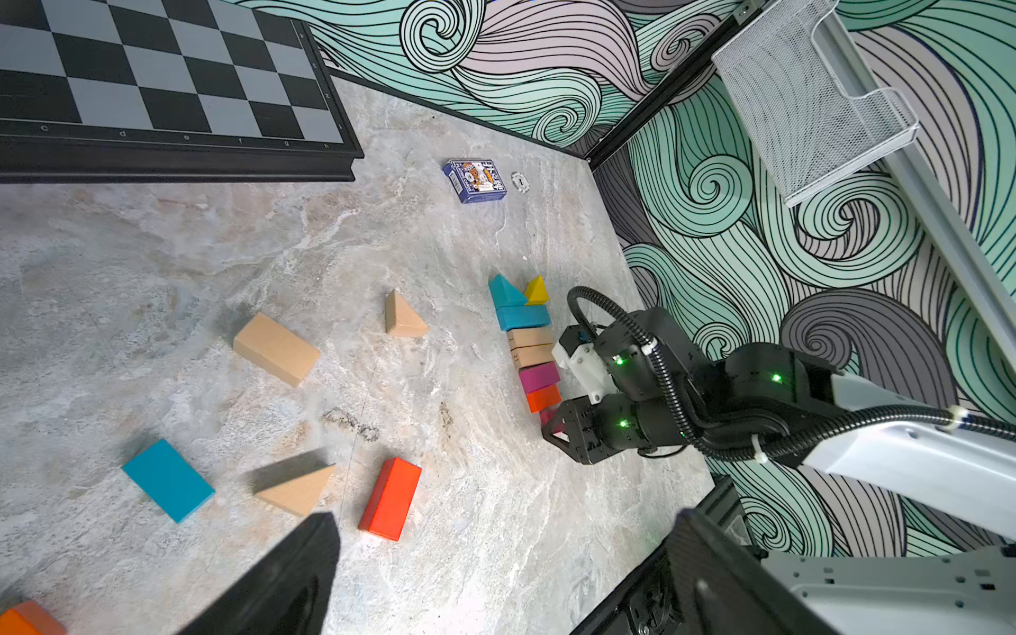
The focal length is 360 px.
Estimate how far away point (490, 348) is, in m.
0.469
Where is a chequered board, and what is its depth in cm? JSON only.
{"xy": [160, 71], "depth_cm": 31.0}
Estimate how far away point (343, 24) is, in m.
0.460
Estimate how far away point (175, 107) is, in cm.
30.7
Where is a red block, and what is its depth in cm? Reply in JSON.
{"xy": [386, 512], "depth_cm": 30.5}
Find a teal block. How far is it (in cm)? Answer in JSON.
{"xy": [160, 470], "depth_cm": 23.9}
